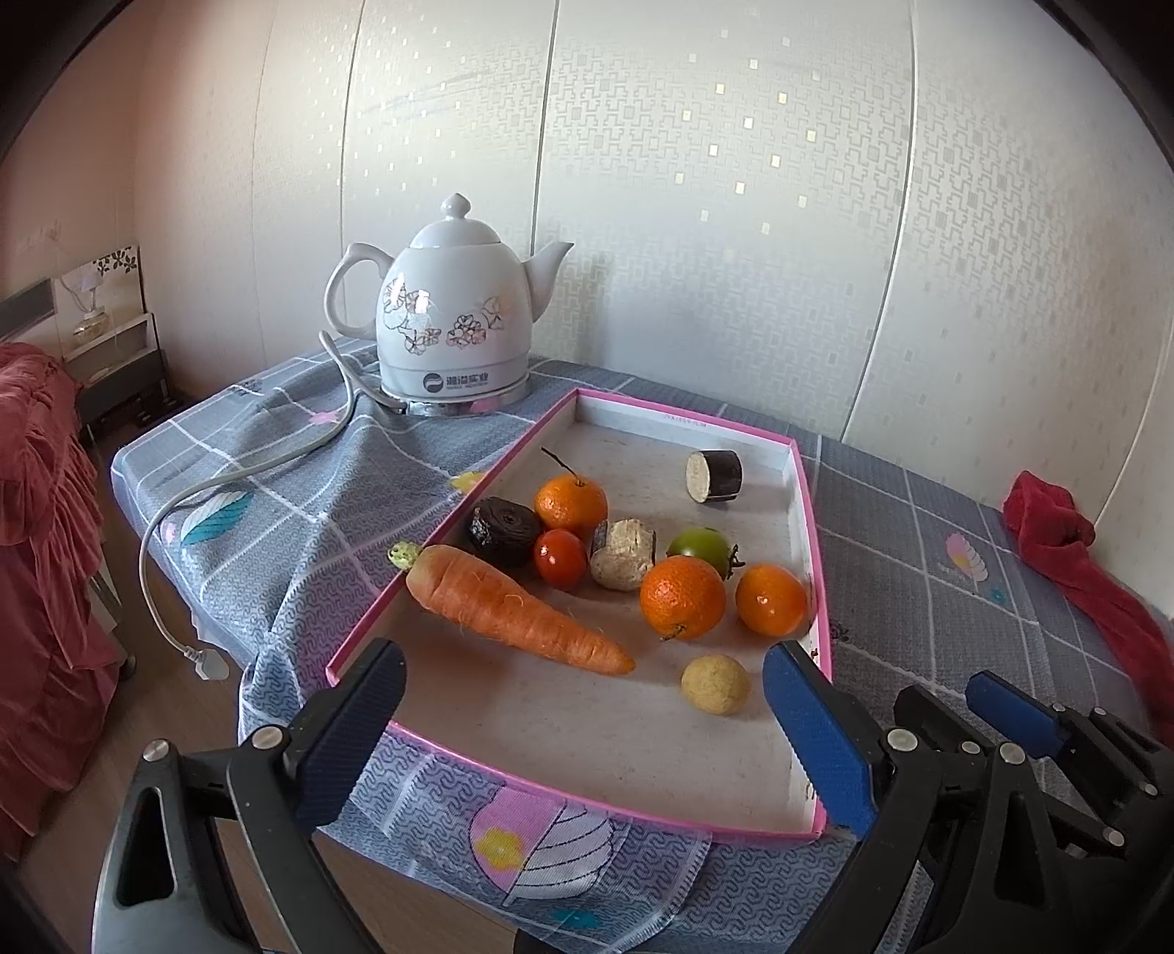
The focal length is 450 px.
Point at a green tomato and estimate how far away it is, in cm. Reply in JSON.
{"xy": [706, 544], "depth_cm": 22.0}
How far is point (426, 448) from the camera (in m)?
0.328
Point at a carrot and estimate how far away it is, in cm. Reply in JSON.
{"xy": [454, 584], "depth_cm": 17.3}
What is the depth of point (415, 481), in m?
0.285
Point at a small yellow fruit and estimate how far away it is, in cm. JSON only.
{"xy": [715, 684], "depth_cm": 16.2}
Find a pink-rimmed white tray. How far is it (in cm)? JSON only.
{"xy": [621, 746], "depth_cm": 16.0}
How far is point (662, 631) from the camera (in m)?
0.193
